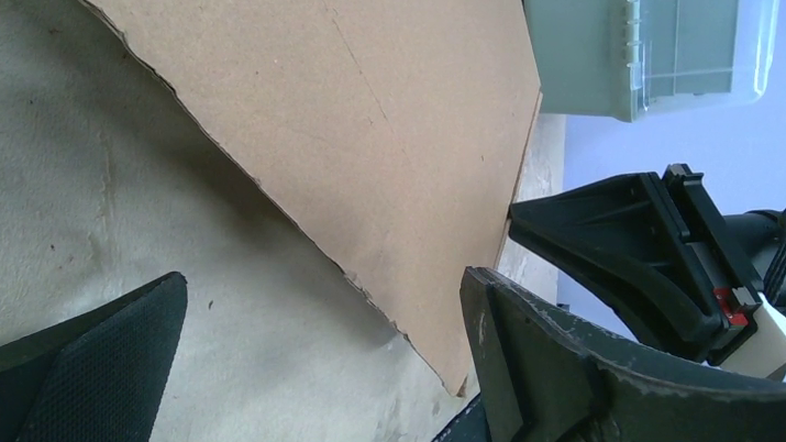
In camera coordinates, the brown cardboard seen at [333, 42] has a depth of 16.0 centimeters.
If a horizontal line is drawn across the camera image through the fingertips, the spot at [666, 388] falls below it.
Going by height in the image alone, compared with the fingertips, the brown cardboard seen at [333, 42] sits higher.
